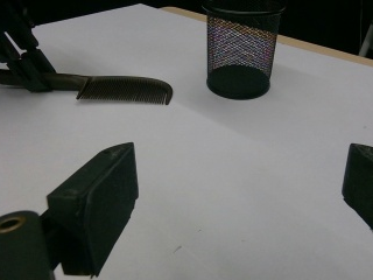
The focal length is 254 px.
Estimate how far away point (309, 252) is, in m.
0.168
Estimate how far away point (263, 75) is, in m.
0.296
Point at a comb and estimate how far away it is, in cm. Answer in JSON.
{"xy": [124, 89], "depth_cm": 30.8}
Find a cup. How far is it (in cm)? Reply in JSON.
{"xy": [240, 49], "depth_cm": 26.6}
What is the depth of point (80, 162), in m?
0.223
